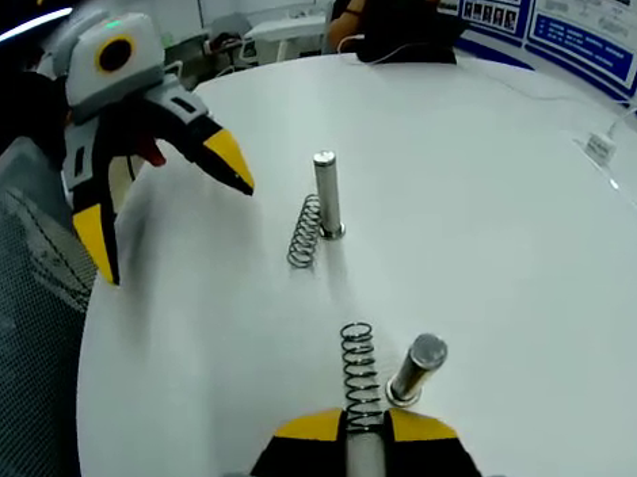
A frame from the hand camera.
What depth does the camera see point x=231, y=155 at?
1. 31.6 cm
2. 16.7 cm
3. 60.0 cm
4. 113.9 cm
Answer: 2. 16.7 cm
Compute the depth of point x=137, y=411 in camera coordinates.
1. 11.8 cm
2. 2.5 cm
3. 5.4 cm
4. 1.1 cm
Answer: 1. 11.8 cm
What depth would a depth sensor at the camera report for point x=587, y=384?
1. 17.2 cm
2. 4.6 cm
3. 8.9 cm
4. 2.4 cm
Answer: 3. 8.9 cm
